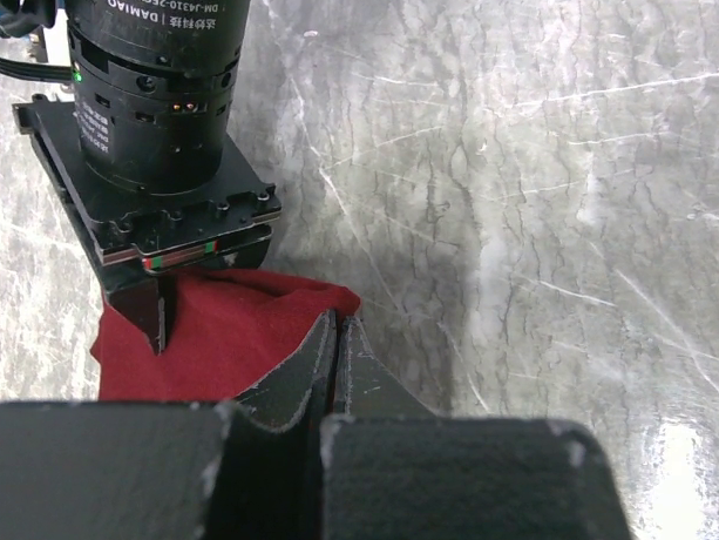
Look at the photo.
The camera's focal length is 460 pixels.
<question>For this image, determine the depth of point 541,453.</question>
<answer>32 millimeters.</answer>
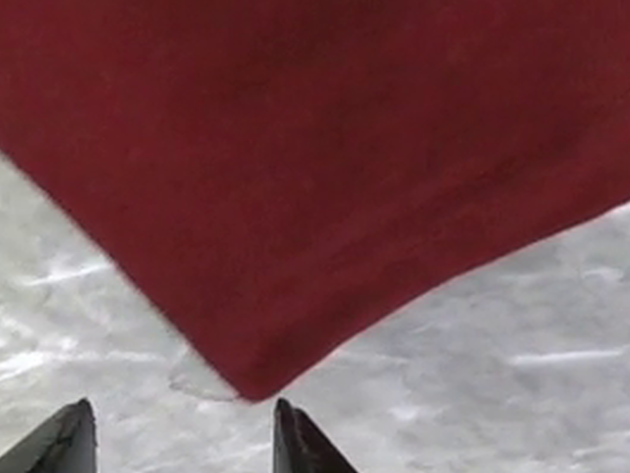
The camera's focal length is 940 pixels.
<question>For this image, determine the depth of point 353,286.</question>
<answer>178 millimeters.</answer>
